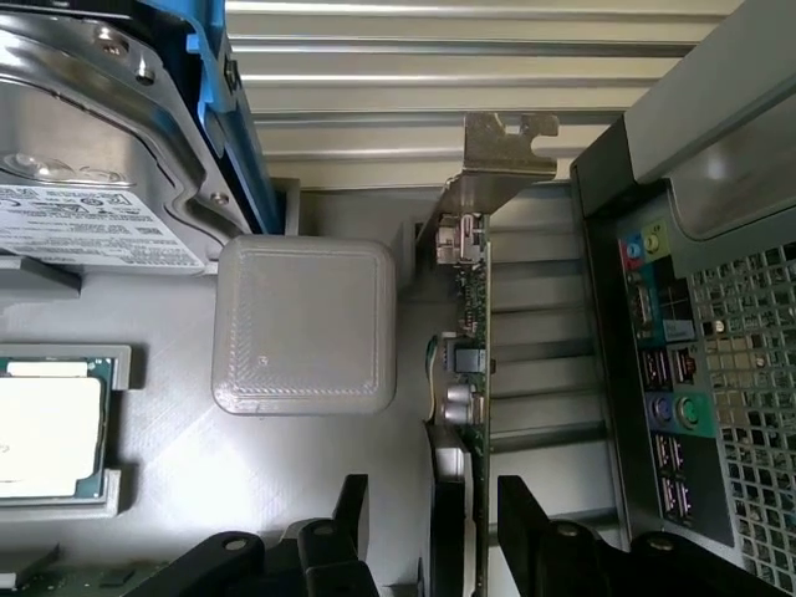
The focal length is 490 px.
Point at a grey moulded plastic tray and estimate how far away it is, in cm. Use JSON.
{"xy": [305, 305], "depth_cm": 7.4}
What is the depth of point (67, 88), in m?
0.078
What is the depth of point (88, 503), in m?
0.178
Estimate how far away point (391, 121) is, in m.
0.243
